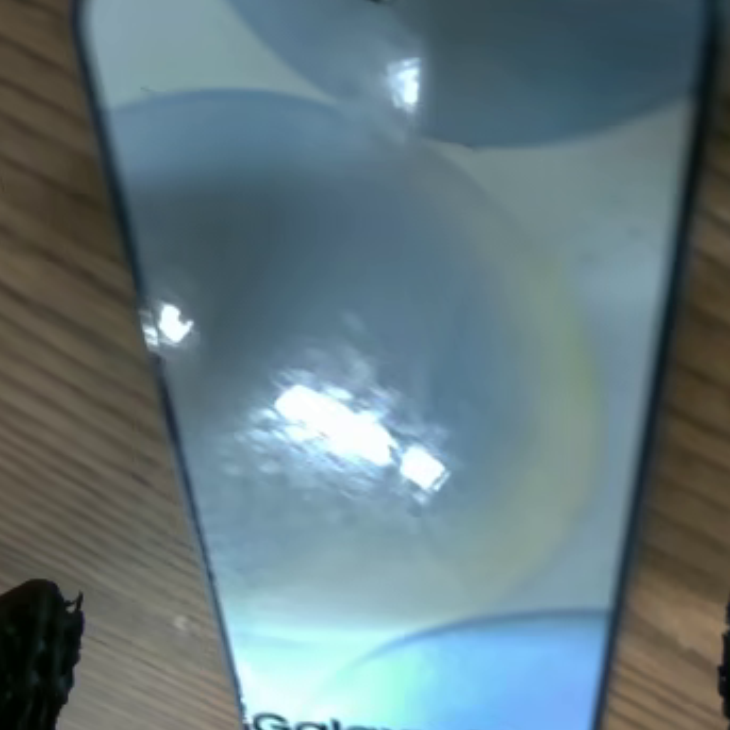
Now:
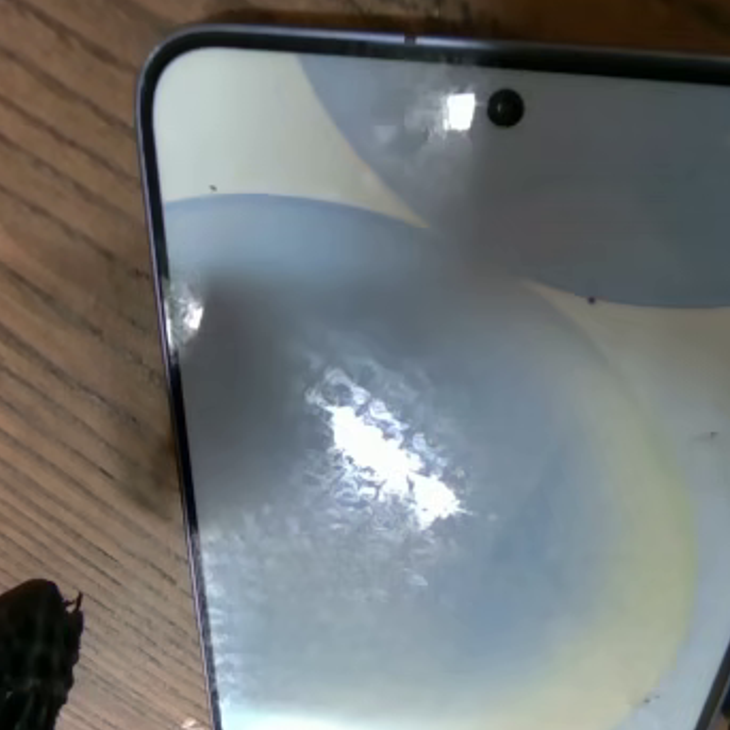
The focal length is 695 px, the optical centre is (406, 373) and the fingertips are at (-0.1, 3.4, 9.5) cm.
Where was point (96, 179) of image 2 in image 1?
[31, 113]
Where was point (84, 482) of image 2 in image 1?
[58, 400]
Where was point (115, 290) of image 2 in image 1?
[61, 213]
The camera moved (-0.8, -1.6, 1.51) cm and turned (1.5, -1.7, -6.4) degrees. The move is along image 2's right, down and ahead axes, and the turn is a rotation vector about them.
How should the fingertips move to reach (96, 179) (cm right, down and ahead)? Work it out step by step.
Same point in image 1: (31, 113)
Lens distortion: small
With the camera's turn undone = (31, 113) rotated by (-1.5, 1.7, 6.4) degrees = (90, 99)
Parallax in y = 99 − 179 = -80 px
Pixels from centre = 99 − 373 = -274 px
Depth = (focal length × move down − pixels from centre × move ahead) ÷ parallax = (695 × (-1.6) − (-274) × 1.51) ÷ (-80) = (-1112 − (-413.74)) ÷ (-80) = -698.26 ÷ (-80) = 8.7 cm
Right of the camera = (x − centre x) × depth ÷ focal length = (96 − 406) × 8.7 ÷ 695 = -3.9 cm
Down from the camera = (y − centre y) × depth ÷ focal length = (179 − 373) × 8.7 ÷ 695 = -2.4 cm
Offset = (right, down, depth) − fingertips = (-3.9, -2.4, 8.7) − (-0.1, 3.4, 9.5) = (-3.8, -5.8, -0.8) cm
Would the fingertips close on that exact spot? no
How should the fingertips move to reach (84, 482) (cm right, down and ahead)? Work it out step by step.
Same point in image 1: (58, 400)
Lens distortion: small
With the camera's turn undone = (58, 400) rotated by (-1.5, 1.7, 6.4) degrees = (81, 380)
Parallax in y = 380 − 482 = -102 px
Pixels from centre = 380 − 373 = 7 px
Depth = (focal length × move down − pixels from centre × move ahead) ÷ parallax = (695 × (-1.6) − 7 × 1.51) ÷ (-102) = (-1112 − 10.57) ÷ (-102) = -1122.57 ÷ (-102) = 11.0 cm
Right of the camera = (x − centre x) × depth ÷ focal length = (84 − 406) × 11.0 ÷ 695 = -5.1 cm
Down from the camera = (y − centre y) × depth ÷ focal length = (482 − 373) × 11.0 ÷ 695 = 1.7 cm
Offset = (right, down, depth) − fingertips = (-5.1, 1.7, 11.0) − (-0.1, 3.4, 9.5) = (-5.0, -1.7, 1.5) cm
Would the fingertips close on that exact spot? no
